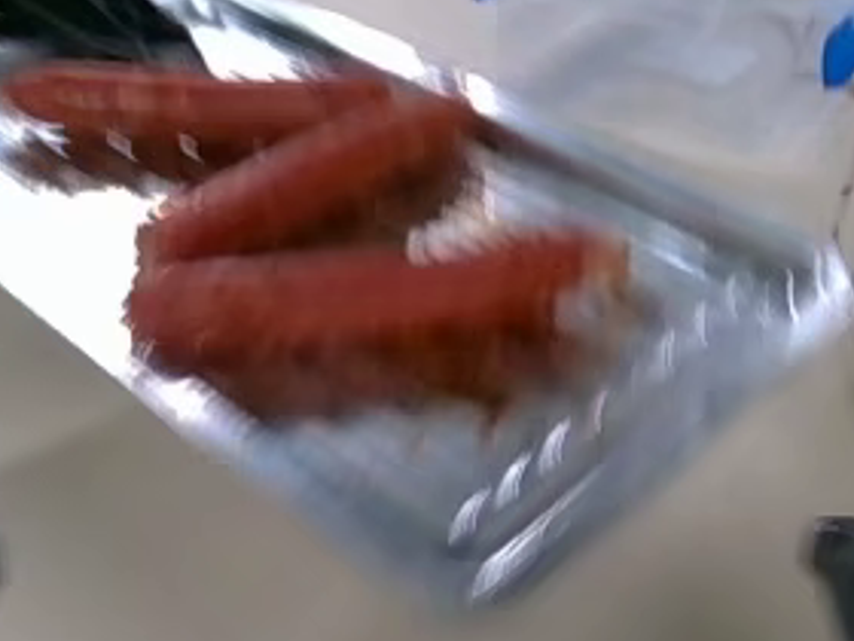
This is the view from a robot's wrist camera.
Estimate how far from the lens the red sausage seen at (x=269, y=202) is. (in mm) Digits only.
277
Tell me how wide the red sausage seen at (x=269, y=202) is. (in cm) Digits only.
2.3
